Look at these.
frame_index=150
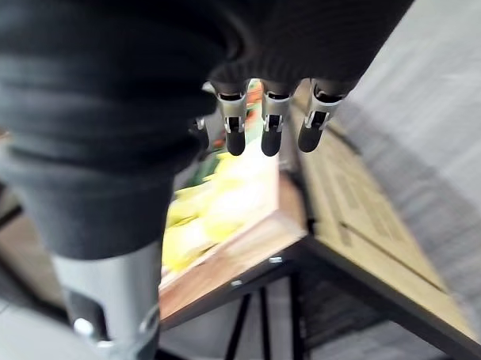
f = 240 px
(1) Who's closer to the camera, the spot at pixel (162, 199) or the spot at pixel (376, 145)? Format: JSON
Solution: {"answer": "spot at pixel (162, 199)"}
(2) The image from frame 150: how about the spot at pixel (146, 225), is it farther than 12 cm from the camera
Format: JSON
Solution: {"answer": false}
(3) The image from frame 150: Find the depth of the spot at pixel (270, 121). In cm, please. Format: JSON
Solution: {"answer_cm": 16.6}
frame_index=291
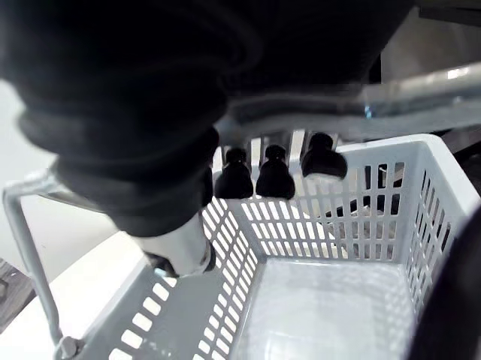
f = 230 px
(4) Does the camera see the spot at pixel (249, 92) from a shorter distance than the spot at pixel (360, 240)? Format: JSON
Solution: {"answer": true}
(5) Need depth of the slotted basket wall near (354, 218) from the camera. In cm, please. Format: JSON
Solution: {"answer_cm": 30.4}
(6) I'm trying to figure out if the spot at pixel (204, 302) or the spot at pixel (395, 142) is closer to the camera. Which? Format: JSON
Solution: {"answer": "spot at pixel (395, 142)"}
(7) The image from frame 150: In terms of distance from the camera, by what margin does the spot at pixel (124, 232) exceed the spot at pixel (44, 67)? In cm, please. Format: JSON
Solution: {"answer_cm": 2.1}
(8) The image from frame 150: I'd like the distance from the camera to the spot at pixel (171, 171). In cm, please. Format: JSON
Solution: {"answer_cm": 6.0}
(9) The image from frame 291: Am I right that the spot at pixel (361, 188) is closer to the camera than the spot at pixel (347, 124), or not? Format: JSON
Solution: {"answer": false}
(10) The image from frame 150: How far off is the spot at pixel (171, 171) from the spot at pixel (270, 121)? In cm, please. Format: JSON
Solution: {"answer_cm": 11.8}
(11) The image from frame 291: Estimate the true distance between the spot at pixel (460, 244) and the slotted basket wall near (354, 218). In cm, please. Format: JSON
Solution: {"answer_cm": 13.0}
